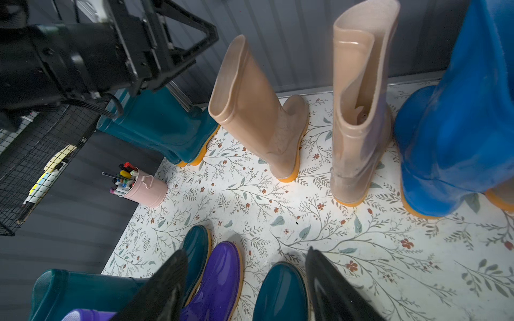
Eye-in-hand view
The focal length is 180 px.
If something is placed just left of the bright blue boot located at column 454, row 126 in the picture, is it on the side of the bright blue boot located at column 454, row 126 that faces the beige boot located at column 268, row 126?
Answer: yes
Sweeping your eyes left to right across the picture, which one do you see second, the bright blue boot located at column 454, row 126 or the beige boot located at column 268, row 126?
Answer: the bright blue boot
